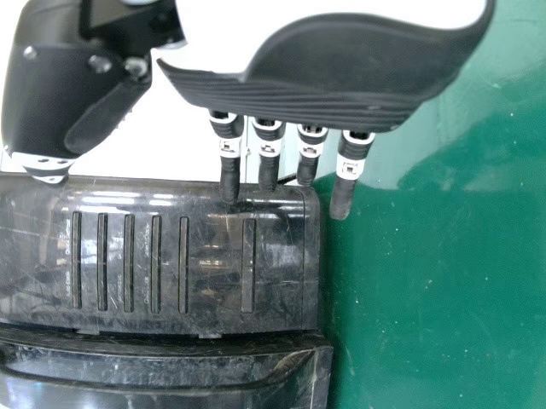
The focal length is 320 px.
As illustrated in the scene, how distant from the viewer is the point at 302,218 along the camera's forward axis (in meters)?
0.20

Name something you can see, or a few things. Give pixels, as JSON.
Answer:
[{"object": "control panel", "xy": [197, 256]}]
